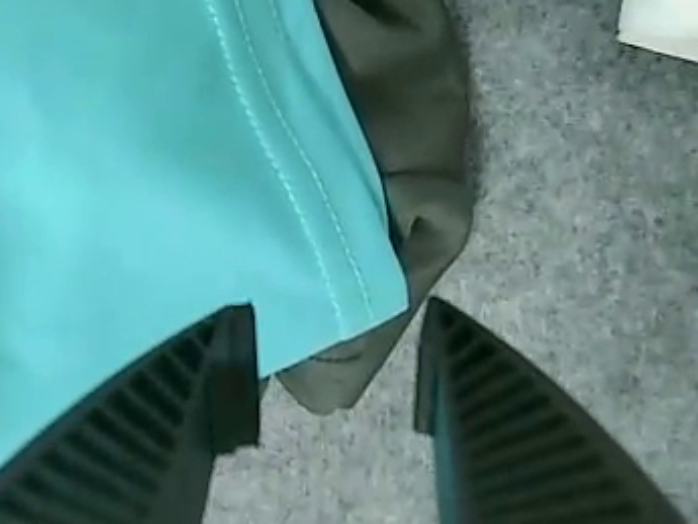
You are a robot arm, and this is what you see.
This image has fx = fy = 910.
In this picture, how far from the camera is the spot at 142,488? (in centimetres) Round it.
9
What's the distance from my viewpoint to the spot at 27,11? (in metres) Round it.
0.16
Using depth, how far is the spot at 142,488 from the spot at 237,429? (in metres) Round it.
0.03
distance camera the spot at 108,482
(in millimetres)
93
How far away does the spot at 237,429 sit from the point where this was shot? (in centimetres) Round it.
12
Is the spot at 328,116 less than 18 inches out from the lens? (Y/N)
Y
